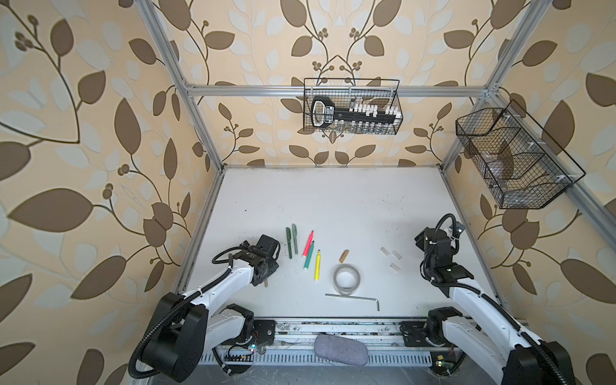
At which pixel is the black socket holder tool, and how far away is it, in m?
(324, 114), 0.852 m
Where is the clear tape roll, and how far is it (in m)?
(347, 279), 0.863 m
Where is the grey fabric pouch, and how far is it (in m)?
(337, 349), 0.694 m
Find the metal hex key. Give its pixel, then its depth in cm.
(355, 297), 82.5 cm
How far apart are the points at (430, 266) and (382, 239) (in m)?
0.301
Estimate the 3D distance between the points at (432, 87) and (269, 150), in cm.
77.1
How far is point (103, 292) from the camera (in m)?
0.609
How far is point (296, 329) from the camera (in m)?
0.765
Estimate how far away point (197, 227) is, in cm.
106.4
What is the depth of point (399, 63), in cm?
86.9
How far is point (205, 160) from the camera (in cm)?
114.6
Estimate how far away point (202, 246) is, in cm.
97.2
